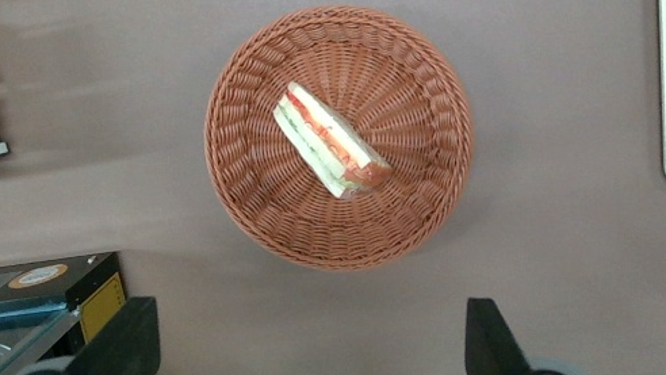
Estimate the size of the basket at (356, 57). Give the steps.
True span ≈ 28.9 cm
Edges: (206, 138), (471, 138)
Apparent span = 471 − 206 = 265 px
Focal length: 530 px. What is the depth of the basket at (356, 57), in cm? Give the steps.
Distance from the camera = focal length × true span ÷ apparent span = 530 × 28.9 ÷ 265 = 57.8 cm
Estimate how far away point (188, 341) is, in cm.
67.9
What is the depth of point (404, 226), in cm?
60.9
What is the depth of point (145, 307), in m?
0.140
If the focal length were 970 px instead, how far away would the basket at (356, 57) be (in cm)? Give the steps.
Distance from the camera = focal length × true span ÷ apparent span = 970 × 28.9 ÷ 265 = 105.8 cm
